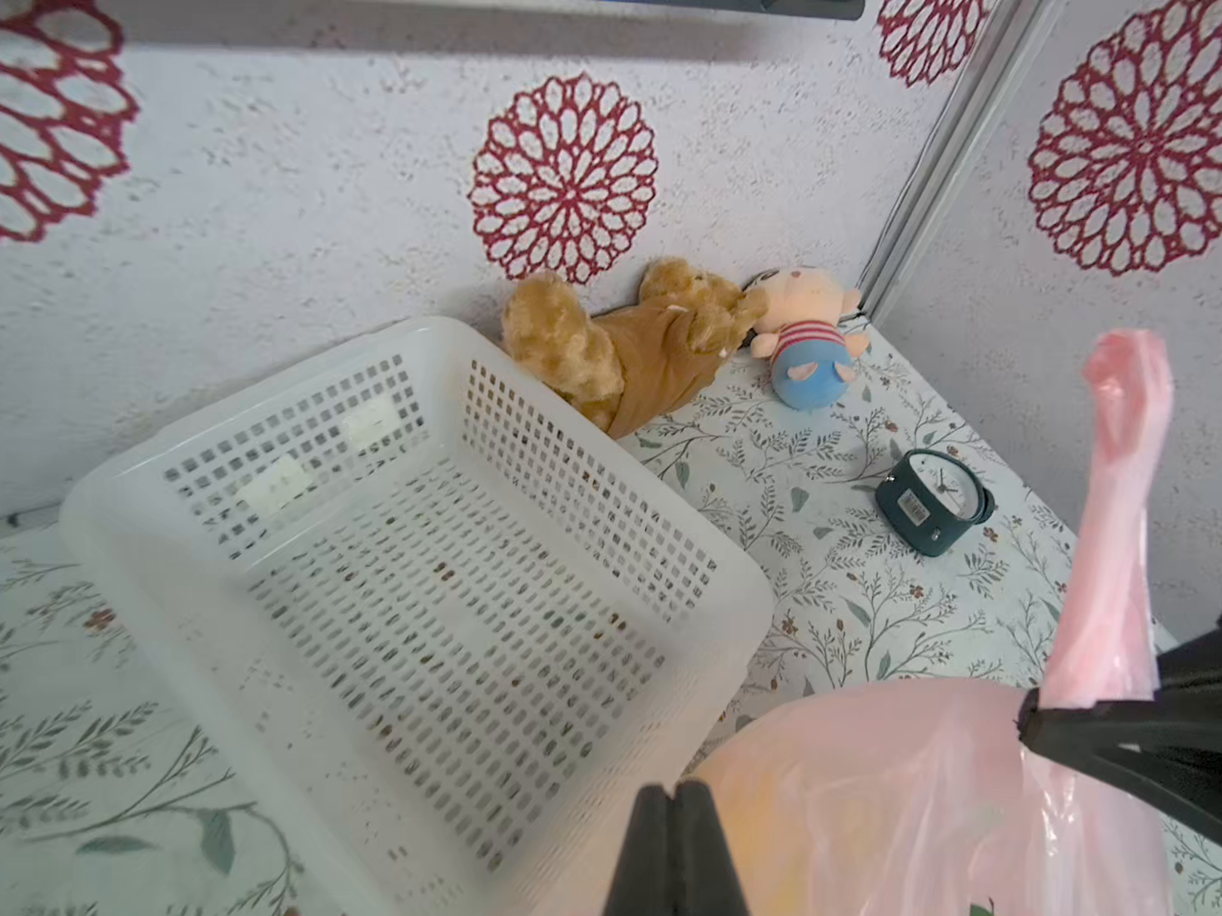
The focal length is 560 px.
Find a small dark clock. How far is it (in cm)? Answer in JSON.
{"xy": [934, 506], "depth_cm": 51.1}
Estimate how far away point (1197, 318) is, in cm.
52.1
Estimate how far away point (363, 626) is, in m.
0.393
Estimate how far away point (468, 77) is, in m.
0.363
